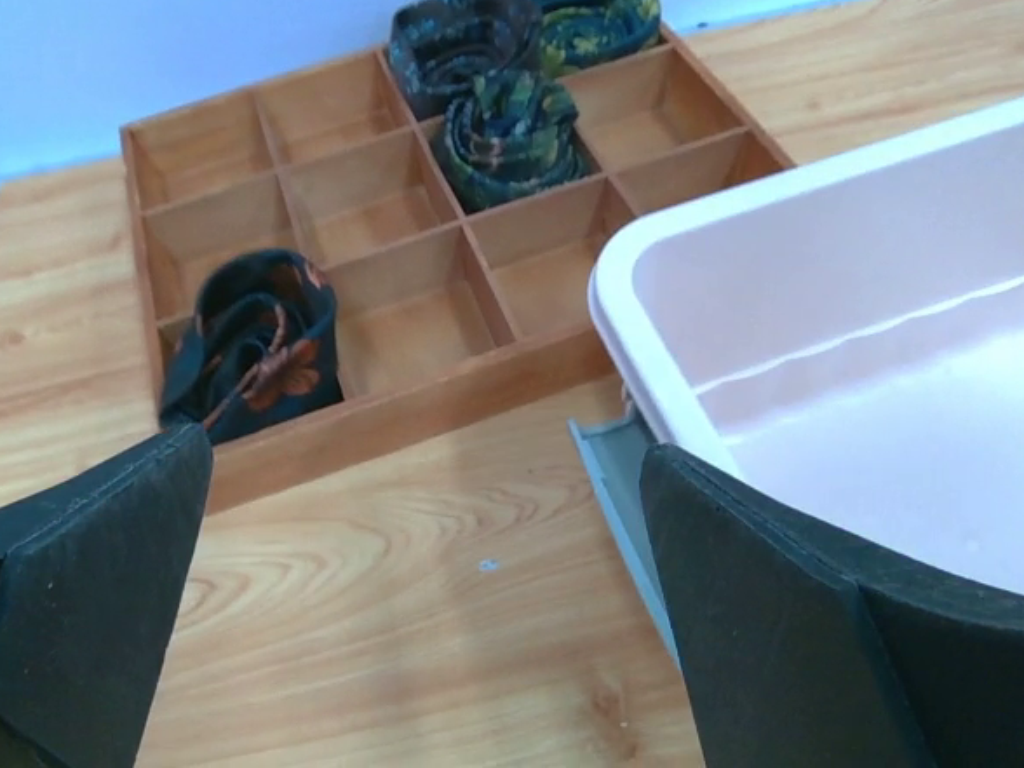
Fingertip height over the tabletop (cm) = 20.3
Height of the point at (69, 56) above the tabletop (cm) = 7.1
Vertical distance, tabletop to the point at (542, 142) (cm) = 6.1
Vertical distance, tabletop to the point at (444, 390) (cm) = 3.9
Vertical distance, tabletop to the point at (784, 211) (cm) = 13.6
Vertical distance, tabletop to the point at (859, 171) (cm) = 14.0
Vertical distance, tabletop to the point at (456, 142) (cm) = 5.9
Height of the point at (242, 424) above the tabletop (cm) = 5.2
